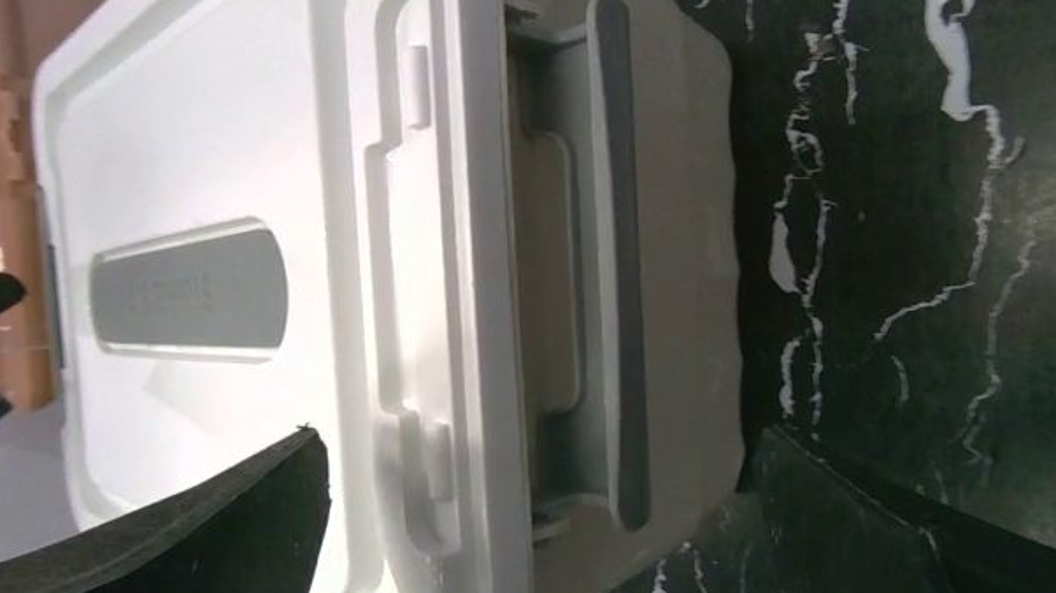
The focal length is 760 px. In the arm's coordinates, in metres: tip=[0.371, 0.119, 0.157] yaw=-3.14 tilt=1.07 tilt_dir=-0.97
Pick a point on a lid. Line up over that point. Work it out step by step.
Lid: pixel (272, 97)
Where the gripper would land: (515, 432)
Offset right in the image ≈ -0.074 m
Offset up in the image ≈ 0.076 m
Image right, in the arm's axes = (cos(yaw), sin(yaw)) = (cos(-3.14), sin(-3.14)) = (-1.000, -0.002)
Image up, in the arm's axes = (-sin(yaw), cos(yaw)) = (0.002, -1.000)
Move = offset right · image right + offset up · image up = -0.074 · (-1.000, -0.002) + 0.076 · (0.002, -1.000) = (0.074, -0.076) m
Goal = tip + move = (0.371, 0.119) + (0.074, -0.076) = (0.445, 0.043) m
Distance to move = √(0.074² + (-0.076)²) = 0.106 m
Already lined up (within 0.02 m)? 0.106 ≥ 0.02, so no
